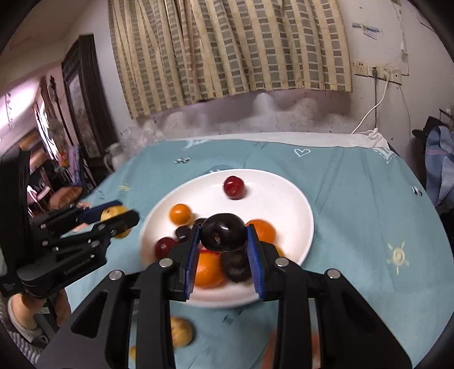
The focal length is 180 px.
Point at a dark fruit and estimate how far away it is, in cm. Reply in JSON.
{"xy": [223, 232], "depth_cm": 10.9}
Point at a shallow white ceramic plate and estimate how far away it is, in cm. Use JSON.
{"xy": [273, 199], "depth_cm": 28.0}
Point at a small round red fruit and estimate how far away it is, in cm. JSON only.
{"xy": [163, 247], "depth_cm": 20.2}
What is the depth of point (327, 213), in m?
0.233
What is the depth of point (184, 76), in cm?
78.2
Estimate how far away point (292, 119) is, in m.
0.884
